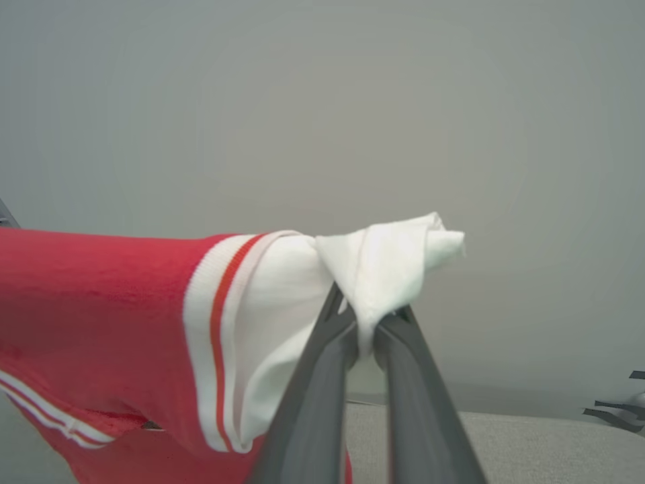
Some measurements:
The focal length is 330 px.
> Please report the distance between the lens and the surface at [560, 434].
Roughly 35.1 cm
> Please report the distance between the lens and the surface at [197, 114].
Roughly 39.5 cm
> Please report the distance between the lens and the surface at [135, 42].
Roughly 36.9 cm
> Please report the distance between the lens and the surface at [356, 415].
Roughly 39.4 cm
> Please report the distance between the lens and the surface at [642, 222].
Roughly 35.1 cm
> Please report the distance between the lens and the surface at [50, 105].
Roughly 42.2 cm
